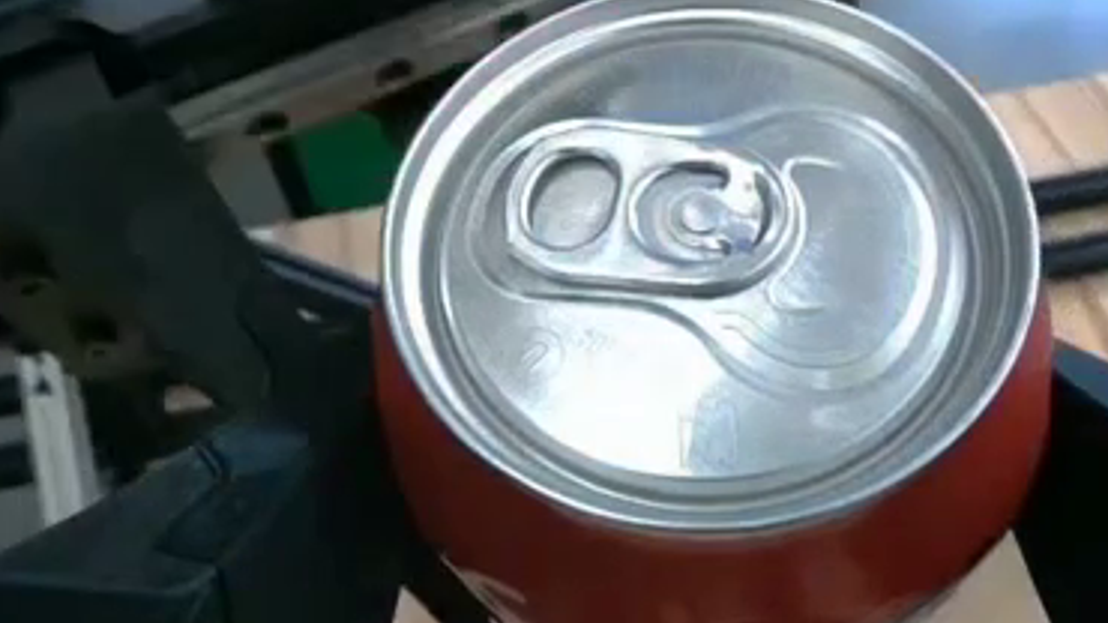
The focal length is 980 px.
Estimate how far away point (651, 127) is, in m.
0.088
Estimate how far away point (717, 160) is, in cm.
8.6
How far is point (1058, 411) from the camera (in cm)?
9.0
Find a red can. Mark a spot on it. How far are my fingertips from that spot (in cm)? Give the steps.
Where the fingertips would meet: pixel (735, 380), depth ~ 10.9 cm
Red can: pixel (714, 372), depth ~ 7.7 cm
Forward = object depth - fingertip depth = 7.7 - 10.9 = -3.2 cm
Right of the fingertips ~ -0.5 cm
Down from the fingertips ~ -0.6 cm
Distance = sqrt(forward**2 + right**2 + down**2) = sqrt((-3.2)**2 + (-0.5)**2 + (-0.6)**2) = 3.3 cm
